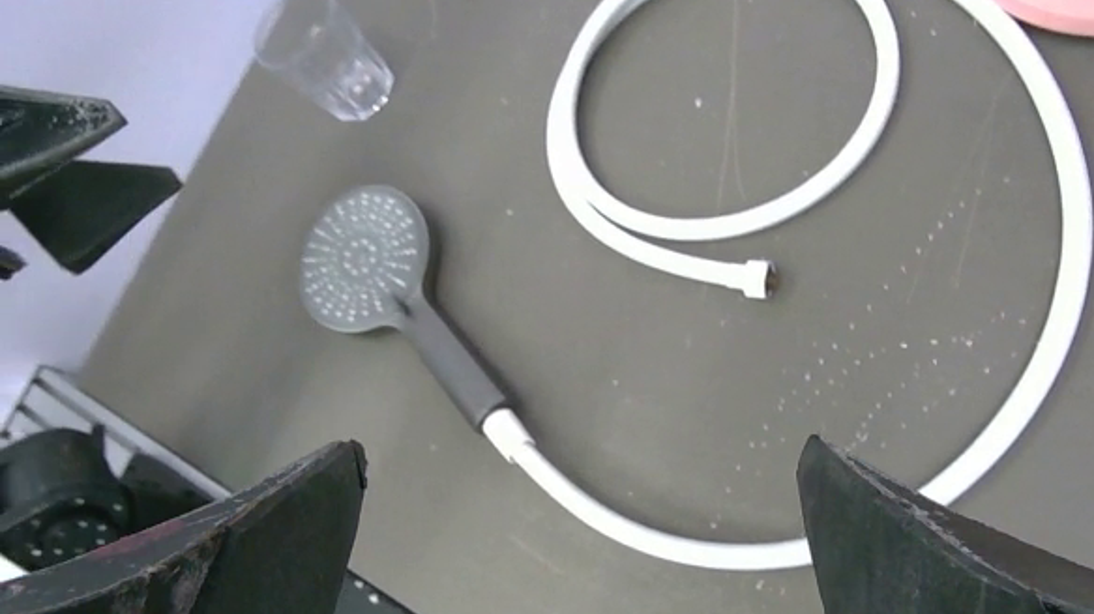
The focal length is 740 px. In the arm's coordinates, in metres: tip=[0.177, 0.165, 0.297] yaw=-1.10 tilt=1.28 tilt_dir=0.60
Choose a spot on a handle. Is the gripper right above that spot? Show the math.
Handle: at (452, 360)
Where the gripper would land: (794, 579)
Offset right in the picture ~ -0.221 m
Offset up in the picture ~ 0.156 m
Picture right, in the arm's axes = (cos(yaw), sin(yaw)) = (cos(-1.10), sin(-1.10)) = (0.454, -0.891)
Picture up, in the arm's axes = (-sin(yaw), cos(yaw)) = (0.891, 0.454)
Move = offset right * picture right + offset up * picture up = -0.221 * (0.454, -0.891) + 0.156 * (0.891, 0.454) = (0.039, 0.268) m
Goal = tip + move = (0.177, 0.165) + (0.039, 0.268) = (0.216, 0.433) m
Distance to move = sqrt(0.039**2 + 0.268**2) = 0.271 m
Lined up (within 0.02 m)? 0.271 >= 0.02, so no
